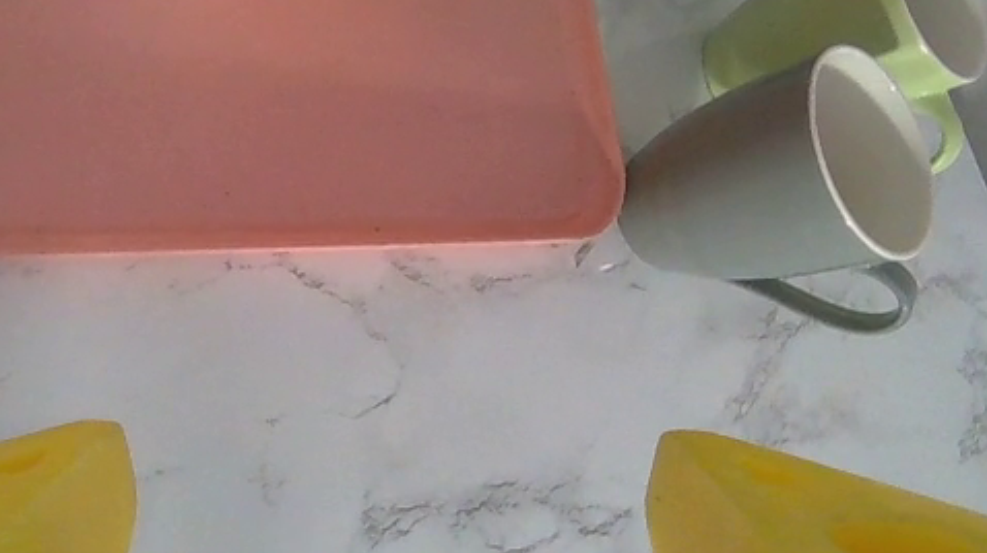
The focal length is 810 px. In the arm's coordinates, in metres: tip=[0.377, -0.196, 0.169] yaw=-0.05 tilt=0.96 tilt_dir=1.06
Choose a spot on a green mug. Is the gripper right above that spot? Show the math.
Green mug: pixel (853, 17)
Where the gripper would land: (89, 468)
Error right in the picture ≈ 0.278 m
Error up in the picture ≈ 0.191 m
Picture right, in the arm's axes = (cos(yaw), sin(yaw)) = (cos(-0.05), sin(-0.05)) = (0.999, -0.050)
Picture up, in the arm's axes = (-sin(yaw), cos(yaw)) = (0.050, 0.999)
Move = error right × picture right + error up × picture up = 0.278 × (0.999, -0.050) + 0.191 × (0.050, 0.999) = (0.287, 0.177) m
New position = tip + move = (0.377, -0.196) + (0.287, 0.177) = (0.664, -0.019) m
Length of the move = √(0.287² + 0.177²) = 0.337 m
Lined up (within 0.02 m)? 0.337 ≥ 0.02, so no
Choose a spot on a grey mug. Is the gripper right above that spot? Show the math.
Grey mug: pixel (769, 180)
Where the gripper would land: (89, 468)
Error right in the picture ≈ 0.202 m
Error up in the picture ≈ 0.101 m
Picture right, in the arm's axes = (cos(yaw), sin(yaw)) = (cos(-0.05), sin(-0.05)) = (0.999, -0.050)
Picture up, in the arm's axes = (-sin(yaw), cos(yaw)) = (0.050, 0.999)
Move = error right × picture right + error up × picture up = 0.202 × (0.999, -0.050) + 0.101 × (0.050, 0.999) = (0.207, 0.091) m
New position = tip + move = (0.377, -0.196) + (0.207, 0.091) = (0.584, -0.105) m
Length of the move = √(0.207² + 0.091²) = 0.226 m
Lined up (within 0.02 m)? 0.226 ≥ 0.02, so no
